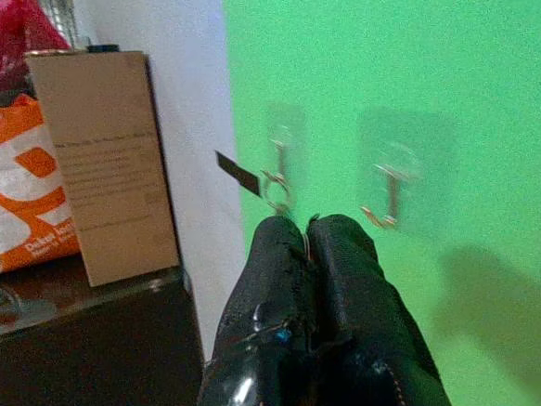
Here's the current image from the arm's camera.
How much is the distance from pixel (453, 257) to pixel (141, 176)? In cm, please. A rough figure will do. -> They're about 58 centimeters apart.
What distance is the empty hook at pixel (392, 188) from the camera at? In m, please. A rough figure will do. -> 0.17 meters.
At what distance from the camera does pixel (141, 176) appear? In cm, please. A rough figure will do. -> The camera is 64 centimeters from pixel (141, 176).
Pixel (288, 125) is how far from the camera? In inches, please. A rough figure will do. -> 9 inches from the camera.
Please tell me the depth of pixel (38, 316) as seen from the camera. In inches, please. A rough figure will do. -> Around 24 inches.
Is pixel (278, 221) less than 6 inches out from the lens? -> Yes
